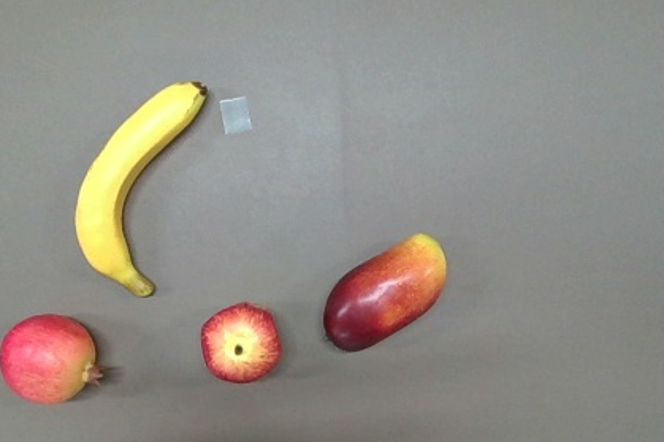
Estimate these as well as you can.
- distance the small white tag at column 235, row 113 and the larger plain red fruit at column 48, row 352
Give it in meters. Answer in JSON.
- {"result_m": 0.259}
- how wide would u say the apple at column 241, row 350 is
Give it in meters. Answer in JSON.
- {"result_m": 0.064}
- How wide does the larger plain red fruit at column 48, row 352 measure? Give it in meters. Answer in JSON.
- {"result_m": 0.078}
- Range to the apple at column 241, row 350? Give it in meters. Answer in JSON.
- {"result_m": 0.503}
